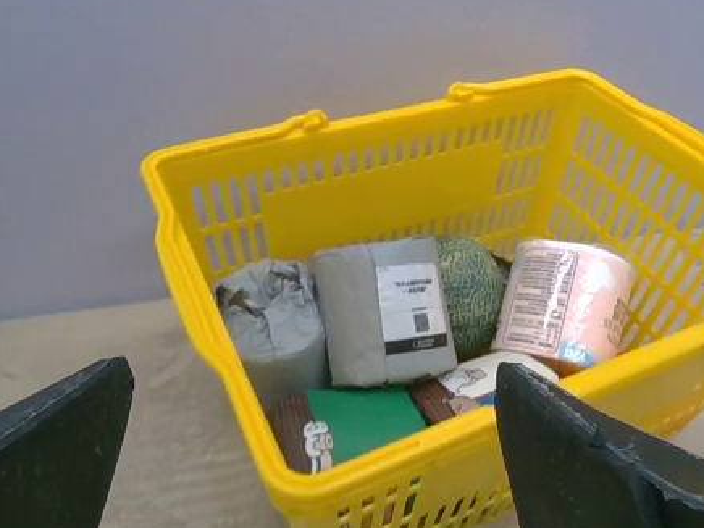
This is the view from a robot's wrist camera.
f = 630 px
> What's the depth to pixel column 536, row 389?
12.5 cm.
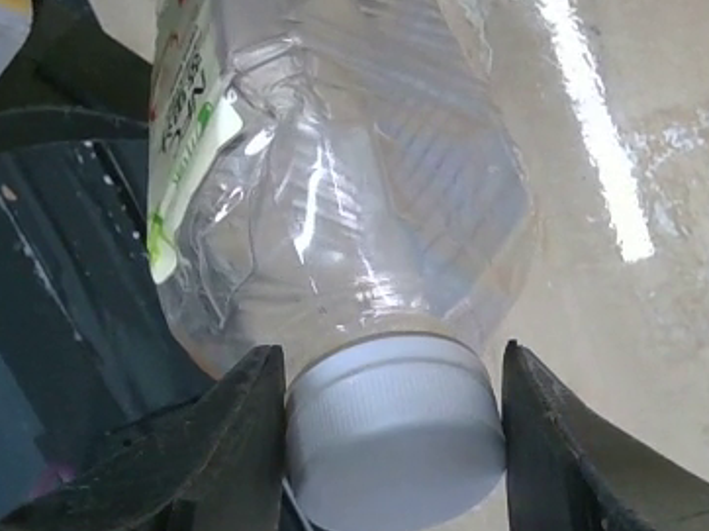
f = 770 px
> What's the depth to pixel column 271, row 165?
16.3 cm.
